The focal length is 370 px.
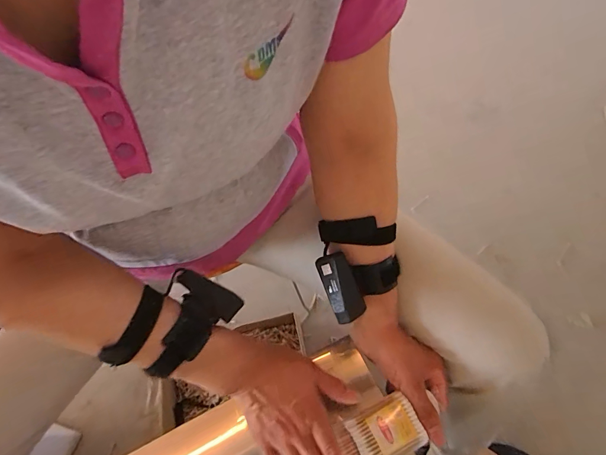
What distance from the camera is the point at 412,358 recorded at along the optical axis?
42.3cm

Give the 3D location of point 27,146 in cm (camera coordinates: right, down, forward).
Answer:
(-13.7, -4.0, 19.3)

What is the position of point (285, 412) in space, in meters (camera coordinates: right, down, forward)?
(-0.017, 0.191, 0.388)

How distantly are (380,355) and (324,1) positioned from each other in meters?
0.354

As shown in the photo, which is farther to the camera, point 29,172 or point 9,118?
point 29,172

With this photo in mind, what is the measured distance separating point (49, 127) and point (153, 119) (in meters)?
0.050

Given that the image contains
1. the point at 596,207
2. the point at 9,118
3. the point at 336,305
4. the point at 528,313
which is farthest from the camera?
the point at 596,207

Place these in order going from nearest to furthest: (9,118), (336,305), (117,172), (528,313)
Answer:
1. (9,118)
2. (117,172)
3. (336,305)
4. (528,313)

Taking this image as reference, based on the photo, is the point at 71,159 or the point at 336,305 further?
the point at 336,305

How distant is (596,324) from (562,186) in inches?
22.01

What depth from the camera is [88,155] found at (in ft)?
0.712

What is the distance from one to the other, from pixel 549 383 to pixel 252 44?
969 millimetres

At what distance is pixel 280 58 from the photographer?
8.91 inches

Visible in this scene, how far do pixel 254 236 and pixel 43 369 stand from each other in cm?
30.7

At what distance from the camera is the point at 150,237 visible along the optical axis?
1.201 ft

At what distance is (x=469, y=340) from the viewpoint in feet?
1.395

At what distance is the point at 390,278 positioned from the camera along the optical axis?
1.357ft

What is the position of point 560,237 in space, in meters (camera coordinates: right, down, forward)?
(0.822, 0.032, 1.140)

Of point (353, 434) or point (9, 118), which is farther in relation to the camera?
point (353, 434)

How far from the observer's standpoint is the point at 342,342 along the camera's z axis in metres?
0.464

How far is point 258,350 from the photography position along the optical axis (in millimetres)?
403

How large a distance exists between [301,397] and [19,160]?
1.068ft

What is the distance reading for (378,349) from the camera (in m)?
0.422
